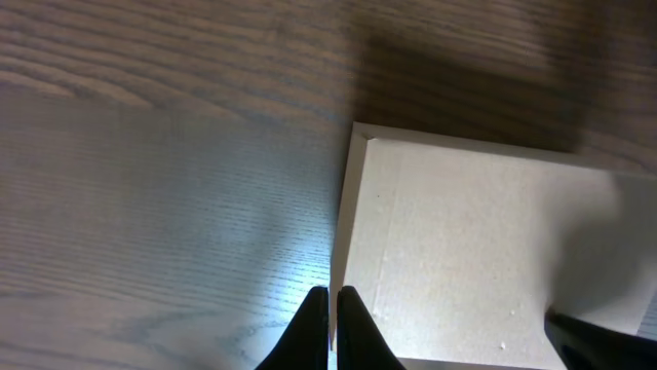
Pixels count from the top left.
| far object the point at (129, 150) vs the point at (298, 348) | the point at (129, 150) |
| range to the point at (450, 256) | 0.192 m |
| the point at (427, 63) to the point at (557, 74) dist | 0.109 m |
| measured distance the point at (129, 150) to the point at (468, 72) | 0.282 m |
